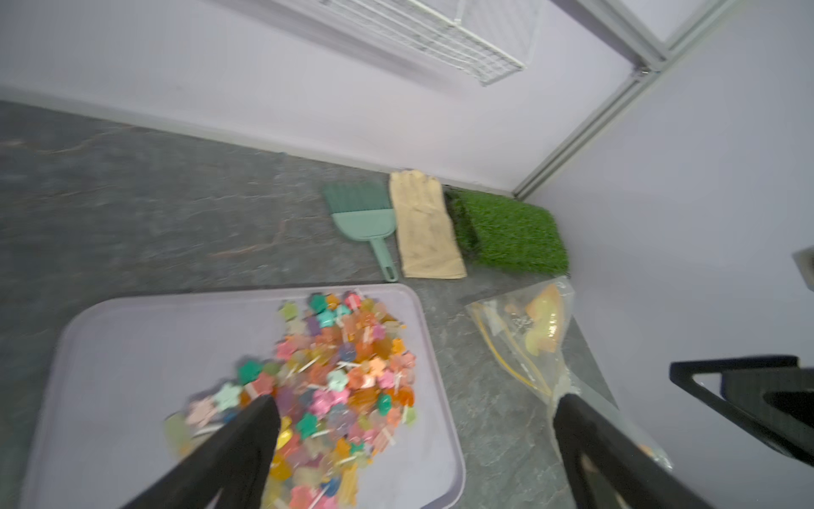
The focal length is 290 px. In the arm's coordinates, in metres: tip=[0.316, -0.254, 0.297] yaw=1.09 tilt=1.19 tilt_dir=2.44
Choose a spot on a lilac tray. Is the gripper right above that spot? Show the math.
Lilac tray: pixel (145, 350)
Going straight down, the gripper lands at: (281, 462)
Offset right in the image ≈ -0.148 m
Offset up in the image ≈ 0.082 m
Image right, in the arm's axes = (cos(yaw), sin(yaw)) = (cos(1.09), sin(1.09)) = (0.462, 0.887)
Image up, in the arm's axes = (-sin(yaw), cos(yaw)) = (-0.887, 0.462)
Move = offset right × image right + offset up × image up = -0.148 × (0.462, 0.887) + 0.082 × (-0.887, 0.462) = (-0.141, -0.093) m
New position = tip + move = (0.316, -0.254) + (-0.141, -0.093) = (0.175, -0.347) m
Length of the move = √((-0.141)² + (-0.093)²) = 0.169 m
Lined up (within 0.02 m)? 0.169 ≥ 0.02, so no
